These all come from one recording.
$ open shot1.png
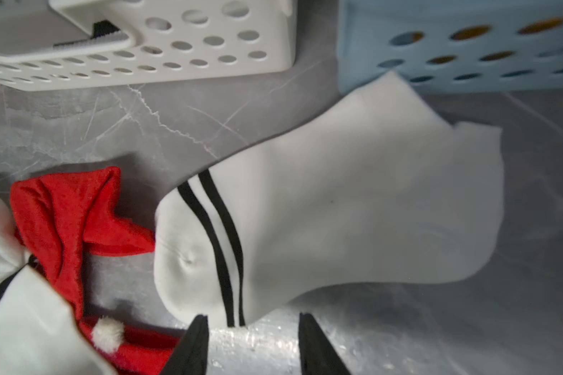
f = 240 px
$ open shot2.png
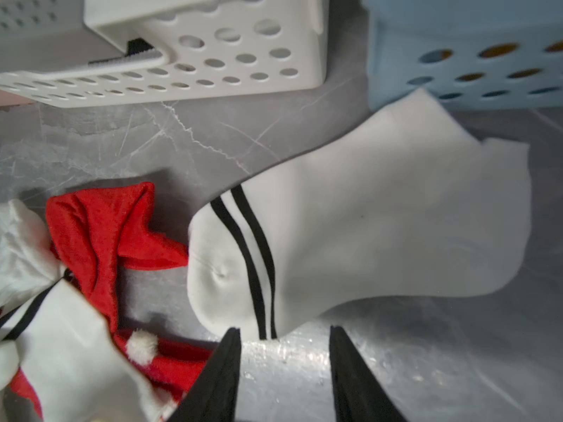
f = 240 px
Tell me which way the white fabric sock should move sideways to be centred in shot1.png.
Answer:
left
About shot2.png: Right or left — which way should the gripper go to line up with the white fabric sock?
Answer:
right
